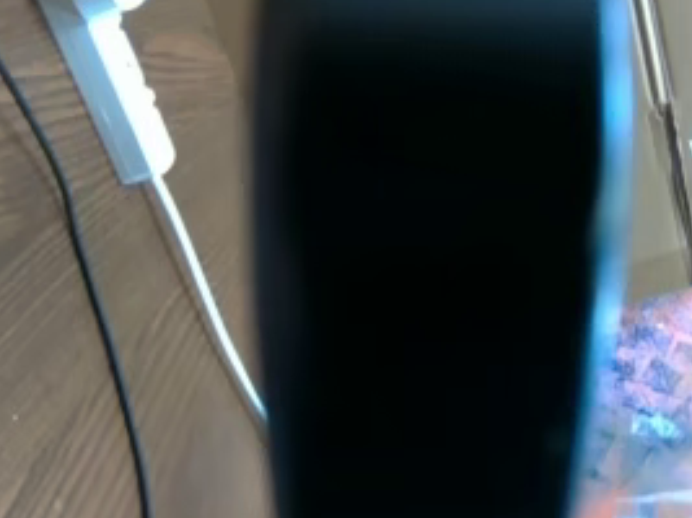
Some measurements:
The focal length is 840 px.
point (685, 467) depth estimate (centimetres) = 107.1
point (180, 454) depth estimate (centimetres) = 53.0
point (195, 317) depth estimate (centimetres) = 62.2
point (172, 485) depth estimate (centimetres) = 50.6
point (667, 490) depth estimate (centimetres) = 108.5
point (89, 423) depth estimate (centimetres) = 44.3
